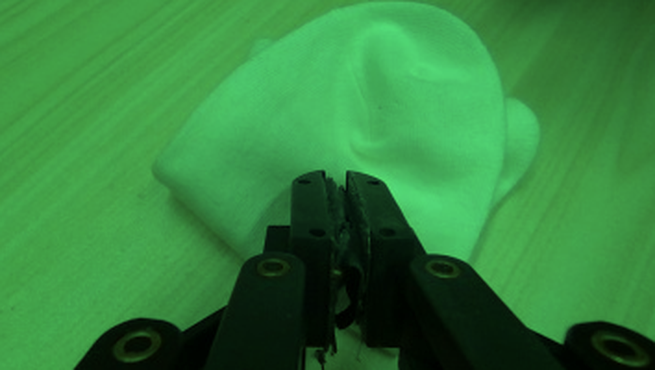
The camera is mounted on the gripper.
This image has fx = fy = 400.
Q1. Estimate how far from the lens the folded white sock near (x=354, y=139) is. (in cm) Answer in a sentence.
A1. From the lens, the folded white sock near (x=354, y=139) is about 10.4 cm away.

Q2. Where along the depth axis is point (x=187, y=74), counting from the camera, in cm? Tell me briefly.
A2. Looking through the camera, point (x=187, y=74) is about 13.6 cm away.

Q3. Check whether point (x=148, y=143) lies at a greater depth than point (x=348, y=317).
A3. Yes

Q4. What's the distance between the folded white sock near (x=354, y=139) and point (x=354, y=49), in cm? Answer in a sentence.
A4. The straight-line distance between the folded white sock near (x=354, y=139) and point (x=354, y=49) is 3.0 cm.

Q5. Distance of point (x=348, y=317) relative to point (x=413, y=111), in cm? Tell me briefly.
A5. Straight-line distance, point (x=413, y=111) to point (x=348, y=317): 6.1 cm.

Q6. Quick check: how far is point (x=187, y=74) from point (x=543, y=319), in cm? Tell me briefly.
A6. The distance of point (x=187, y=74) from point (x=543, y=319) is about 13.3 cm.

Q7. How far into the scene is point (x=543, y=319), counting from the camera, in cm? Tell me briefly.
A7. Point (x=543, y=319) lies at roughly 11.3 cm from the camera.

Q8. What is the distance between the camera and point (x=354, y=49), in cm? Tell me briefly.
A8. The depth at point (x=354, y=49) is 11.6 cm.

